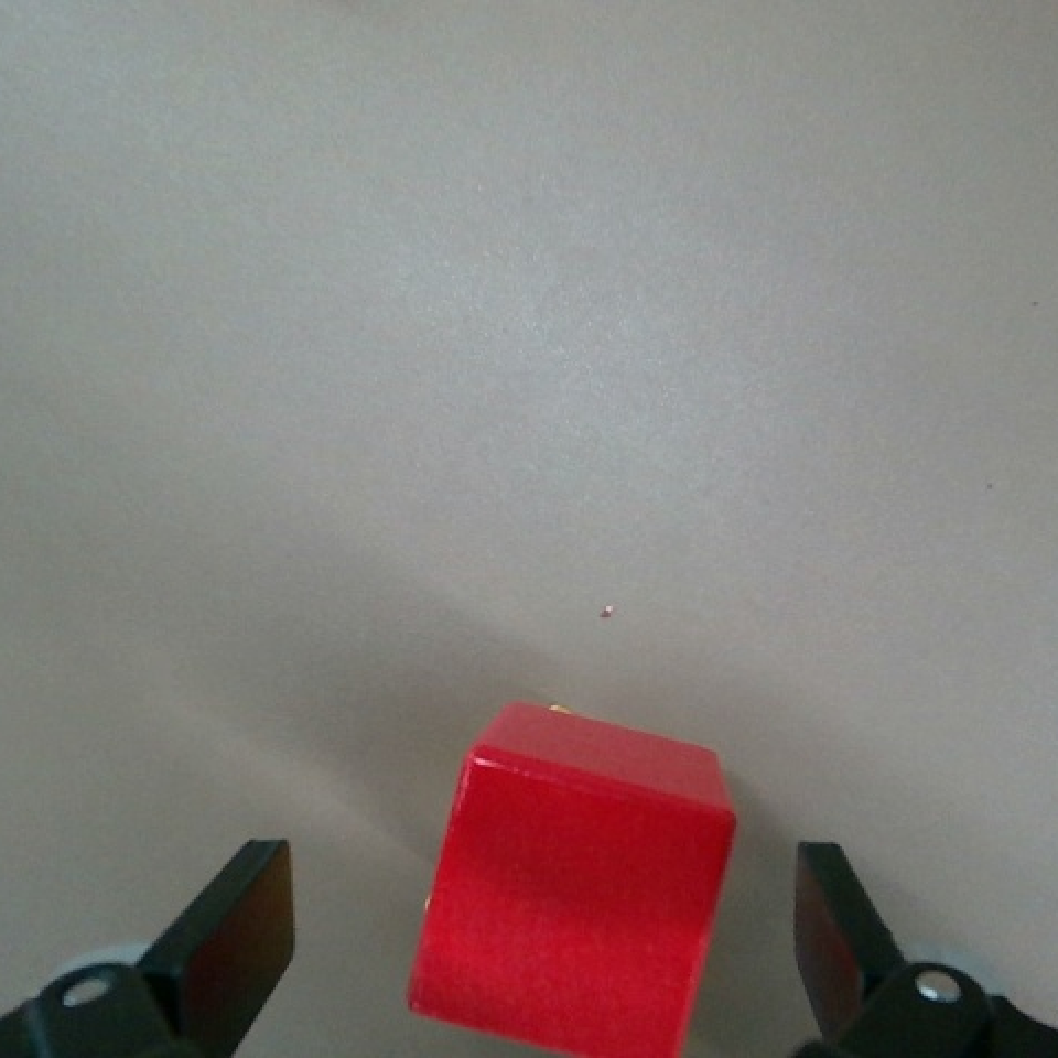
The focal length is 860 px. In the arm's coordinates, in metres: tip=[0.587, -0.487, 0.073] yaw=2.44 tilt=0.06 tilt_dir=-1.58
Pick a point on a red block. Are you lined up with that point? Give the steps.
Red block: at (574, 911)
Spot straight below the gripper: (546, 861)
Gap right in the picture: about 0.006 m
Gap up in the picture: about -0.008 m
Picture right, in the arm's axes = (cos(yaw), sin(yaw)) = (cos(2.44), sin(2.44)) = (-0.764, 0.645)
Picture up, in the arm's axes = (-sin(yaw), cos(yaw)) = (-0.645, -0.764)
Move = gap right * picture right + gap up * picture up = 0.006 * (-0.764, 0.645) + (-0.008) * (-0.645, -0.764) = (0.001, 0.010) m
Target = tip + move = (0.587, -0.487) + (0.001, 0.010) = (0.588, -0.477) m
Length of the move = sqrt(0.001^2 + 0.010^2) = 0.010 m
Lined up (within 0.02 m)? 0.010 < 0.02, so yes
